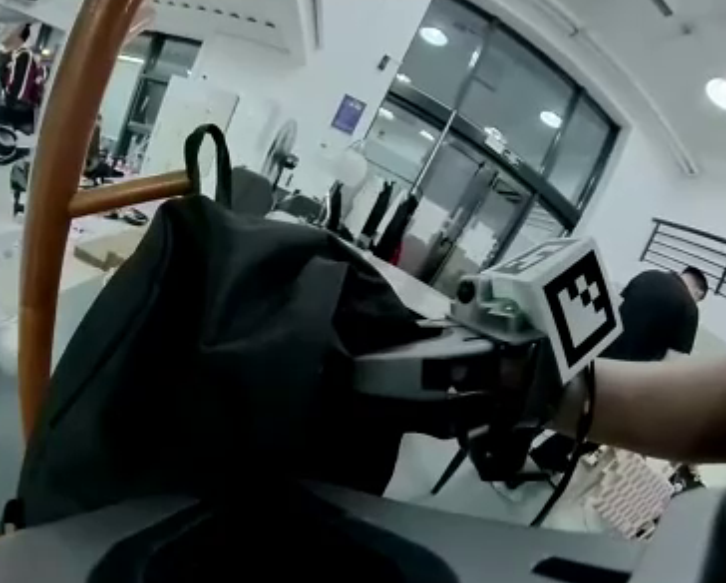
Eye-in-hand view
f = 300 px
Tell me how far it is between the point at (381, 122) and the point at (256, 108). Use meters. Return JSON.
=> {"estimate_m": 1.665}
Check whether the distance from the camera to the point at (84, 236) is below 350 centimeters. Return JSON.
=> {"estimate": true}
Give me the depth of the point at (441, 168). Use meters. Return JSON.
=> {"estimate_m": 4.329}
